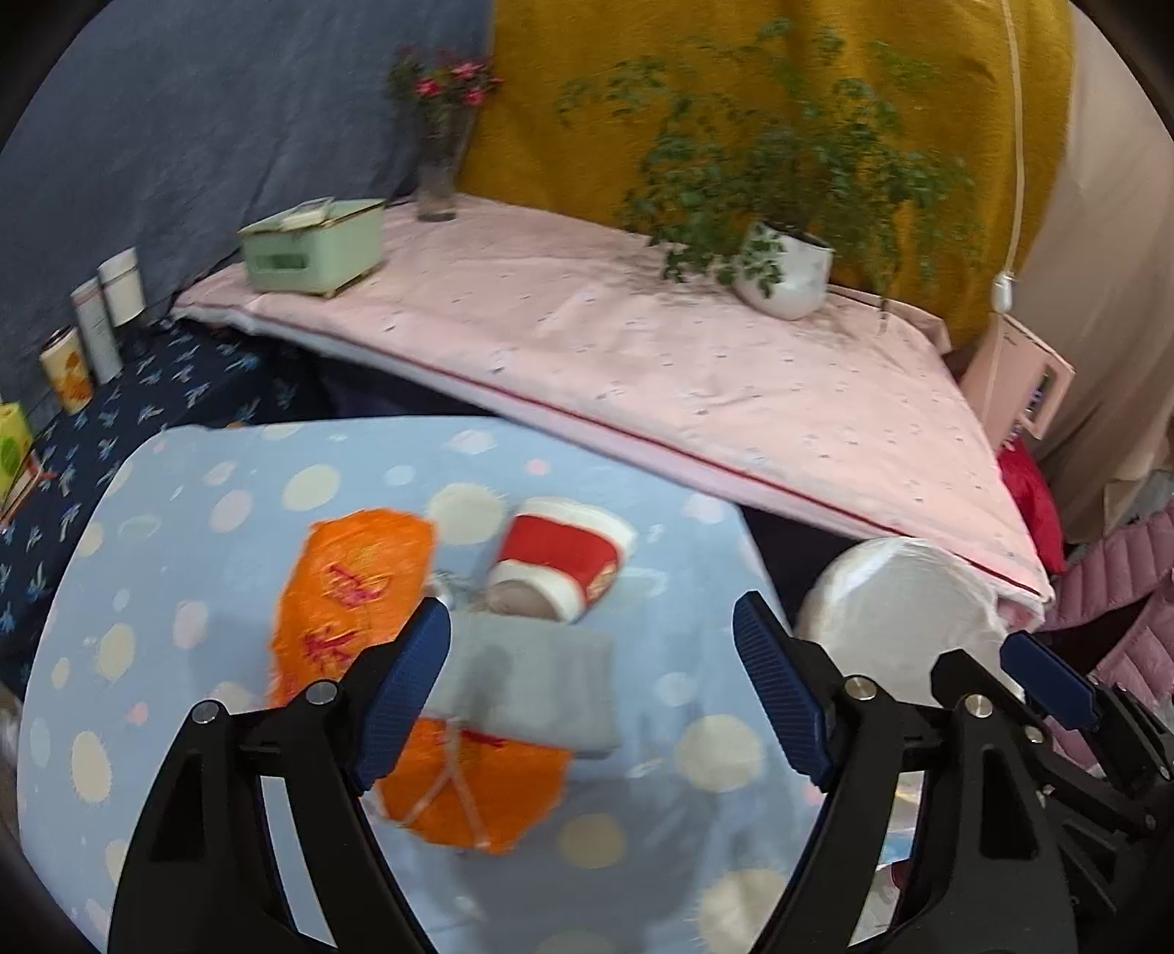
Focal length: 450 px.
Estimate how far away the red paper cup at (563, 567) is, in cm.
27.8
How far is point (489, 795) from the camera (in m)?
0.16
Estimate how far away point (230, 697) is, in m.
0.19
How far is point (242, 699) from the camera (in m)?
0.19
